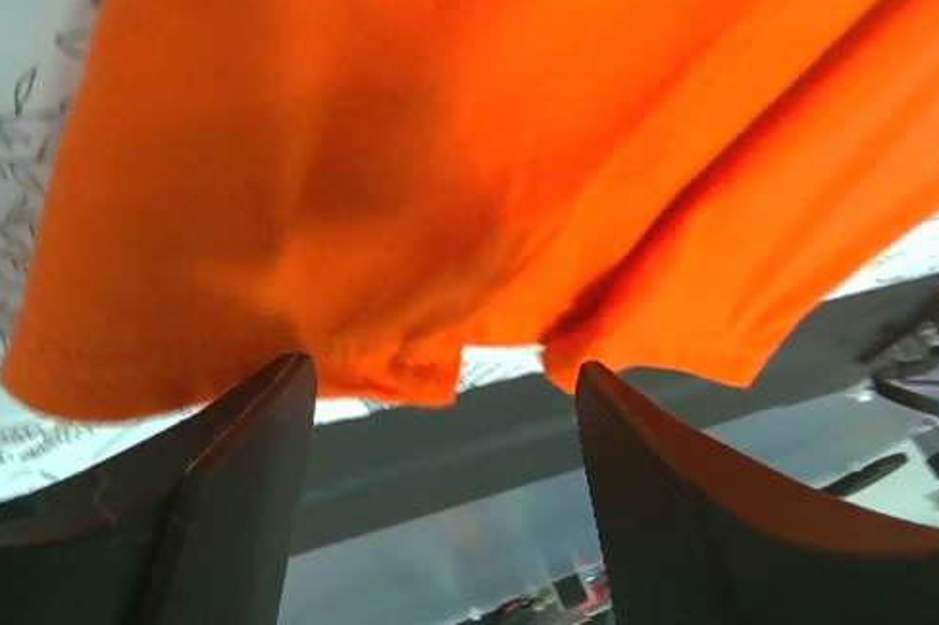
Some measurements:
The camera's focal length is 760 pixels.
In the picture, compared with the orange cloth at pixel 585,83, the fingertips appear lower.
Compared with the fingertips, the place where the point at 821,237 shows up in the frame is higher.
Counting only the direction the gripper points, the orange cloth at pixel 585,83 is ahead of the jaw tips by 2.5 cm.
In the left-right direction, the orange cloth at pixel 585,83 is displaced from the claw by 2.5 cm right.
